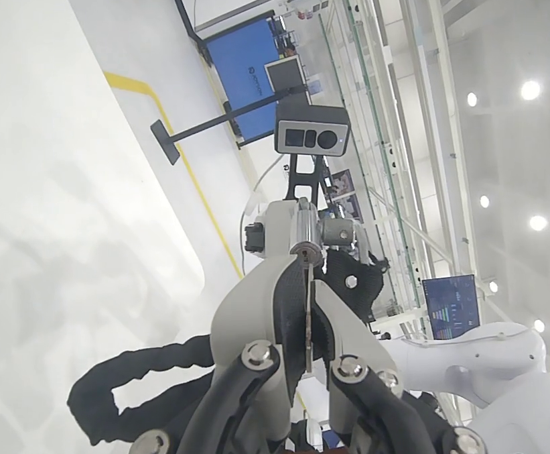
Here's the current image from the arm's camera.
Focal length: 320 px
Camera distance of the surface at column 16, row 249? Answer in centimeters. Leave out the unit.
Answer: 32.1
Camera distance of the surface at column 11, row 202? Answer in centimeters. Leave out the unit.
Answer: 33.8
Camera distance of the surface at column 531, row 414? Answer in centimeters. Leave out the unit.
Answer: 25.9
Camera distance of the surface at column 35, row 288? Answer in centimeters. Leave out the unit.
Answer: 32.1
Camera distance of the surface at column 473, row 77? Answer in centimeters. Leave out the unit.
Answer: 394.6
Camera distance of the surface at column 151, row 292? Answer in centimeters. Leave out the unit.
Answer: 48.9
I want to know how far the surface at column 430, row 108 is from the camera. Answer in centimeters. Leave out the unit.
Answer: 446.6
How far do you reckon the surface at column 531, row 414 is from the surface at column 16, row 249? Answer in centimeters. Leave out the unit.
Answer: 52.8
